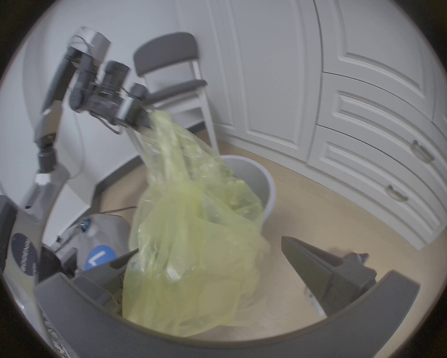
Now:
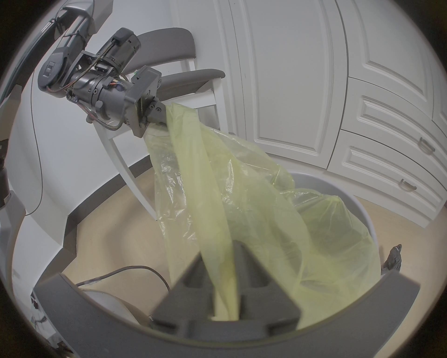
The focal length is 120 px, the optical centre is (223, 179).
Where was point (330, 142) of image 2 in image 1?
[307, 136]
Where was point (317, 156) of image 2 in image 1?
[297, 149]
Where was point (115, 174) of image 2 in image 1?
[135, 155]
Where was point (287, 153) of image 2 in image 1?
[272, 145]
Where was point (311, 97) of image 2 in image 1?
[288, 94]
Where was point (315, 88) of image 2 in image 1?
[291, 86]
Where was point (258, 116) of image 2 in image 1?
[248, 111]
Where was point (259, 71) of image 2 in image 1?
[246, 72]
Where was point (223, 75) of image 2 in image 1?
[205, 83]
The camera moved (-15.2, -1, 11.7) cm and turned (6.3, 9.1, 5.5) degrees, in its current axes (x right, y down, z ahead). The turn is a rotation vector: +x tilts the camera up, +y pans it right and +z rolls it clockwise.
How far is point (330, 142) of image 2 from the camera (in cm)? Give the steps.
Same point in image 1: (307, 136)
Lens distortion: too large to triangulate
Estimated depth ≈ 34.8 cm
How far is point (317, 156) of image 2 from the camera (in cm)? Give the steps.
Same point in image 1: (297, 149)
Lens distortion: too large to triangulate
Estimated depth ≈ 41.3 cm
